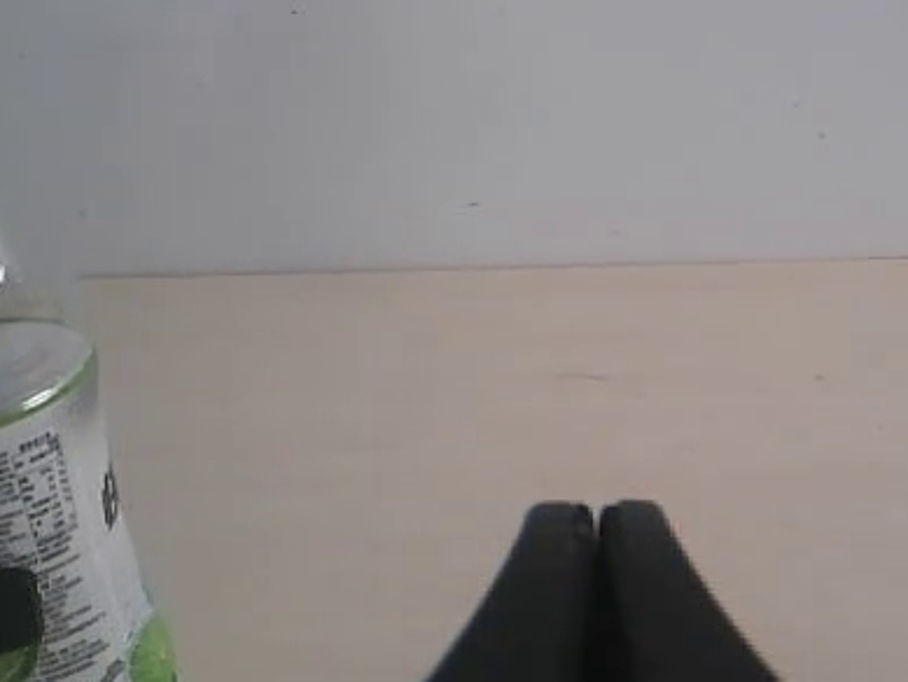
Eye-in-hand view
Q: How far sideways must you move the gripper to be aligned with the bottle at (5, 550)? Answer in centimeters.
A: Left 16.3 cm
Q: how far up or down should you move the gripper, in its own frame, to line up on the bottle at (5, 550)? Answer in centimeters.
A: Down 11.5 cm
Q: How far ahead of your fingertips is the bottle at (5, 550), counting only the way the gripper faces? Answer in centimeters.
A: 18.0 cm
